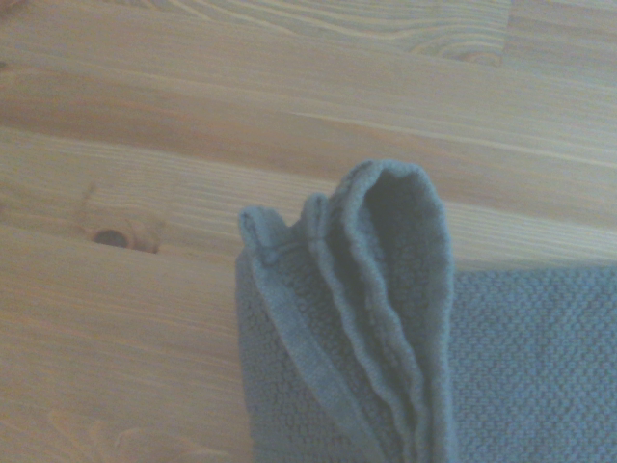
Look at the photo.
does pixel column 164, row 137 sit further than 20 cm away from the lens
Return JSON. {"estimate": true}
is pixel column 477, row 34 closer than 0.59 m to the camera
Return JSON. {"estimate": true}
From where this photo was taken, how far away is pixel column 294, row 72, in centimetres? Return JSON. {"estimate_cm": 33.8}
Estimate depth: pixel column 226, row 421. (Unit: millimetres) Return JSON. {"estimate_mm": 312}
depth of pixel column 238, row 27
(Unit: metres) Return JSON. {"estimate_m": 0.343}
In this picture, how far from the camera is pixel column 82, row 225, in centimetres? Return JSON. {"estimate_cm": 33.1}
